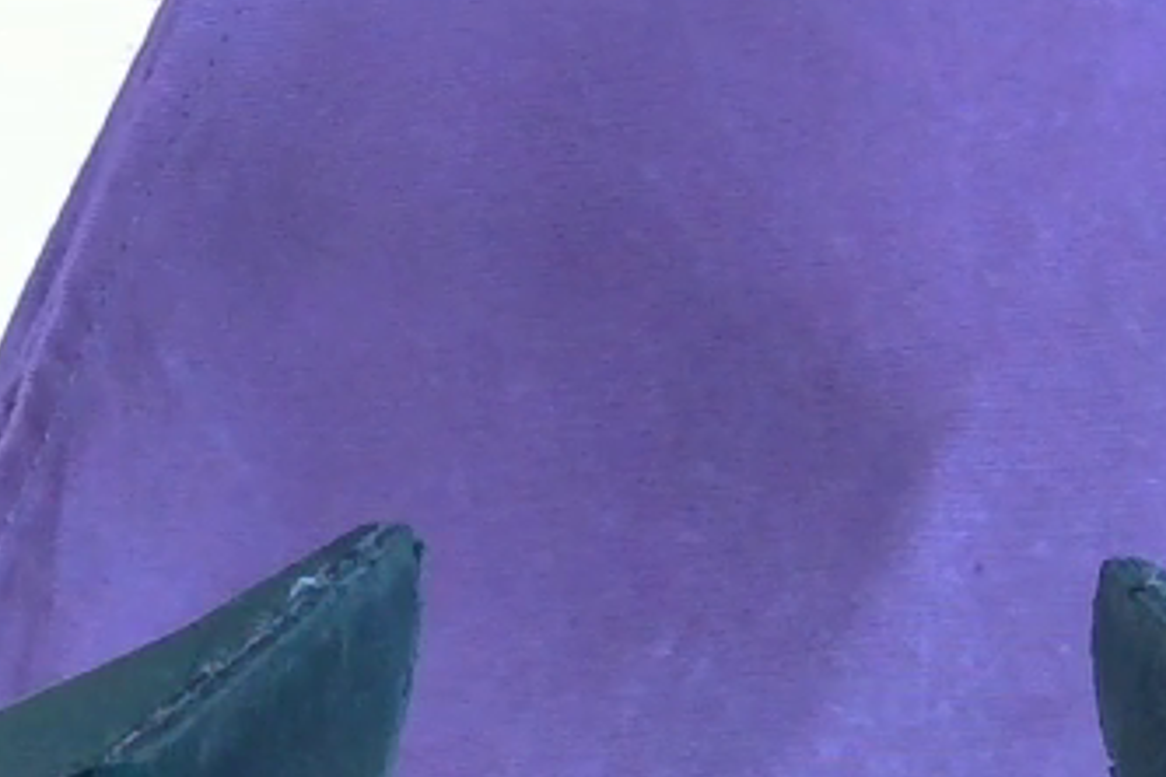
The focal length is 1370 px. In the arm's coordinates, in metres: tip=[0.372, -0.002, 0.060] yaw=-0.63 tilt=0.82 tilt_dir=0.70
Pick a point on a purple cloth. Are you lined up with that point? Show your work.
Purple cloth: pixel (849, 96)
Going straight down, the gripper lands at: (677, 512)
Offset right in the image ≈ 0.022 m
Offset up in the image ≈ 0.058 m
Image right, in the arm's axes = (cos(yaw), sin(yaw)) = (cos(-0.63), sin(-0.63)) = (0.808, -0.589)
Image up, in the arm's axes = (-sin(yaw), cos(yaw)) = (0.589, 0.808)
Move = offset right × image right + offset up × image up = 0.022 × (0.808, -0.589) + 0.058 × (0.589, 0.808) = (0.052, 0.034) m
New position = tip + move = (0.372, -0.002) + (0.052, 0.034) = (0.424, 0.032) m
Length of the move = √(0.052² + 0.034²) = 0.062 m
Lined up (within 0.02 m)? 0.062 ≥ 0.02, so no
